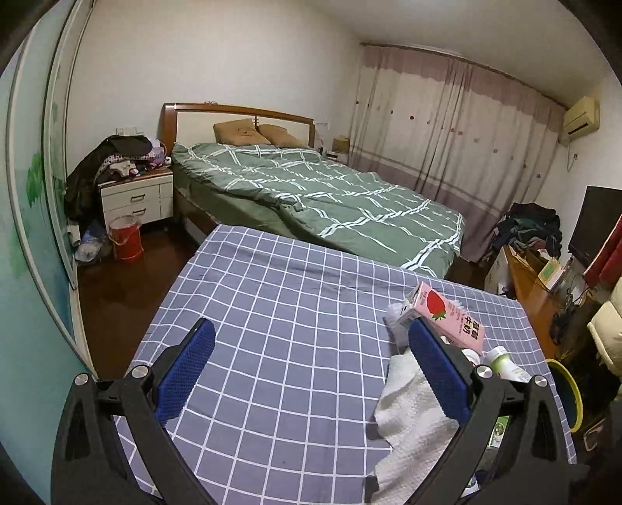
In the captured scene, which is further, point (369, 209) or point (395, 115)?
point (395, 115)

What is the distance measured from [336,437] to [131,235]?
1646mm

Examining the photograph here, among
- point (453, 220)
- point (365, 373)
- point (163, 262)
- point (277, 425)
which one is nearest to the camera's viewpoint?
point (277, 425)

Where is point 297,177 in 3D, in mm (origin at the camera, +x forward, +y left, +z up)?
(1591, 74, 547)

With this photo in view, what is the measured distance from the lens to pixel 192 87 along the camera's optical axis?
5.022 ft

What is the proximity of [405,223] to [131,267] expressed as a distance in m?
1.75

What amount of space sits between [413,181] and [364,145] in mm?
874

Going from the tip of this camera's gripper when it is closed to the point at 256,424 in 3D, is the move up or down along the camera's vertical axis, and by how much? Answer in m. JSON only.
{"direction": "down", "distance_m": 0.104}

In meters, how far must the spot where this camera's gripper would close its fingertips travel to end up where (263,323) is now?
0.14

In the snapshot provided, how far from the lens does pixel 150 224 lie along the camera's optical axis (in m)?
1.63

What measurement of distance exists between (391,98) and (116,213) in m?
3.38

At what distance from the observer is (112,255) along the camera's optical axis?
1.31m

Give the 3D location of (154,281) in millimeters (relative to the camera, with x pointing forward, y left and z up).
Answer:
(1258, 951, -156)

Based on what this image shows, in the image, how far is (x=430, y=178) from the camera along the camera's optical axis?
266.4 centimetres

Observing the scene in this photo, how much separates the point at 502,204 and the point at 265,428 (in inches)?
125.46

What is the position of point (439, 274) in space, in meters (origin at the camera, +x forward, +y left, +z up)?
(0.838, -0.515, -0.071)

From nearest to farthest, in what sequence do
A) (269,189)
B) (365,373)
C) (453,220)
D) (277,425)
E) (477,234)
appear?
(277,425)
(365,373)
(269,189)
(453,220)
(477,234)

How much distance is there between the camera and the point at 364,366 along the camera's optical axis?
0.23 meters

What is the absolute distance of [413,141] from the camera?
266.7cm

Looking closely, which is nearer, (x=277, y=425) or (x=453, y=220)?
(x=277, y=425)

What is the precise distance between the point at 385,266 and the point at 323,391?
9.31 inches

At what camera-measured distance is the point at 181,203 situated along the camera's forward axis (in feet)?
5.08

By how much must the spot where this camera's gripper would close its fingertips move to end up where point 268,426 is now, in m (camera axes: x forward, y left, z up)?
(0.030, 0.033, -0.107)

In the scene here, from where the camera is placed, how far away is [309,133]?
9.222 ft

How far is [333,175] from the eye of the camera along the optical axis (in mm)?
1926

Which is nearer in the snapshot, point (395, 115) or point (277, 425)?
point (277, 425)

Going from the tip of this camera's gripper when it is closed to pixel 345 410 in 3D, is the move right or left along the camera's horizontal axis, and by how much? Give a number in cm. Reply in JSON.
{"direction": "right", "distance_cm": 3.5}
